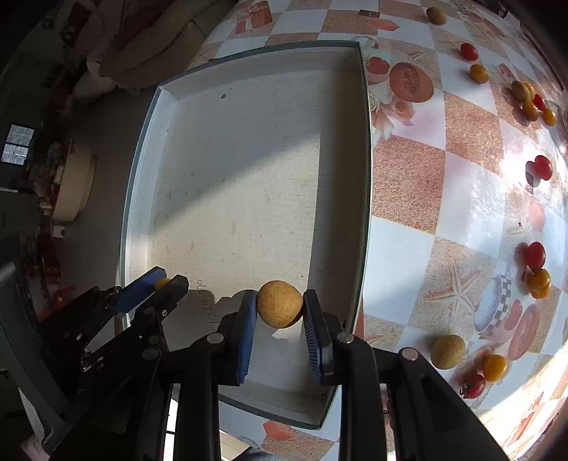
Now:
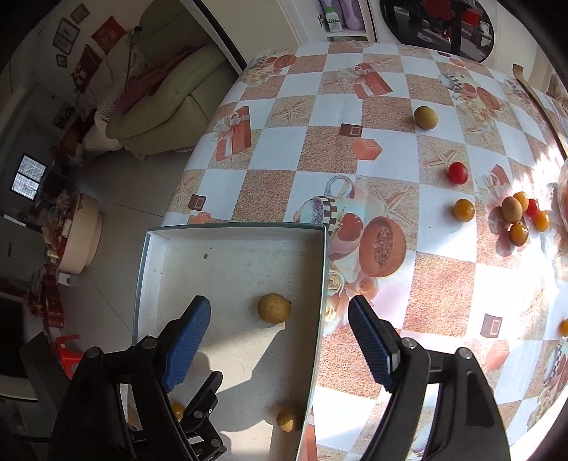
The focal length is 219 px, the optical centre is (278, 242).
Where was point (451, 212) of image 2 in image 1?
[468, 75]
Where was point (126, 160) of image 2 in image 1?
[119, 101]
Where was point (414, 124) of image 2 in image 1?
[426, 19]
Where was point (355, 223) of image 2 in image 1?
[382, 63]
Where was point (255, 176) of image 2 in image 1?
[278, 38]
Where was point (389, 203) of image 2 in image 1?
[411, 56]
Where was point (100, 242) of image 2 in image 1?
[94, 184]
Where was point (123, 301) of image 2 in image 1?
[118, 237]
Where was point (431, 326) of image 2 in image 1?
[472, 155]
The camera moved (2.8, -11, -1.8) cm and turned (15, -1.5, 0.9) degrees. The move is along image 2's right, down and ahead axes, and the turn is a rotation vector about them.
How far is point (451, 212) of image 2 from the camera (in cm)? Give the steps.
Same point in image 1: (468, 75)
Lens distortion: too large to triangulate
Depth: about 15.3 cm
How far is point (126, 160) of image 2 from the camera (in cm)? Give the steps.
Same point in image 1: (119, 101)
Lens distortion: too large to triangulate
Depth: about 170.5 cm
